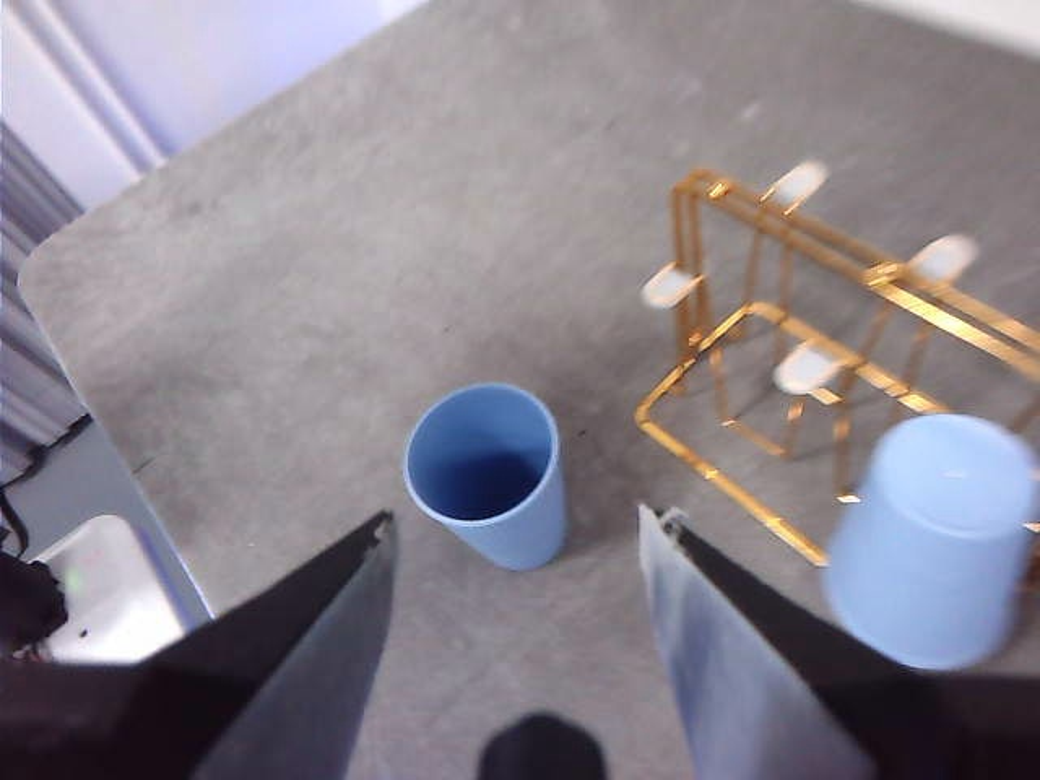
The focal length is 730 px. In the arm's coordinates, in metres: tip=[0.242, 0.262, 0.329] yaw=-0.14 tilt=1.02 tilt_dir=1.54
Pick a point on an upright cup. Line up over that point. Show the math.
Upright cup: at (485, 472)
Going straight down, the gripper lands: below the picture
Error right in the picture ≈ -0.074 m
Error up in the picture ≈ 0.178 m
Picture right, in the arm's axes = (cos(yaw), sin(yaw)) = (cos(-0.14), sin(-0.14)) = (0.990, -0.140)
Picture up, in the arm's axes = (-sin(yaw), cos(yaw)) = (0.140, 0.990)
Move = error right * picture right + error up * picture up = -0.074 * (0.990, -0.140) + 0.178 * (0.140, 0.990) = (-0.048, 0.187) m
New position = tip + move = (0.242, 0.262) + (-0.048, 0.187) = (0.194, 0.449) m
Length of the move = sqrt((-0.048)^2 + 0.187^2) = 0.193 m
Lined up before moving (within 0.02 m)? 0.193 >= 0.02, so no
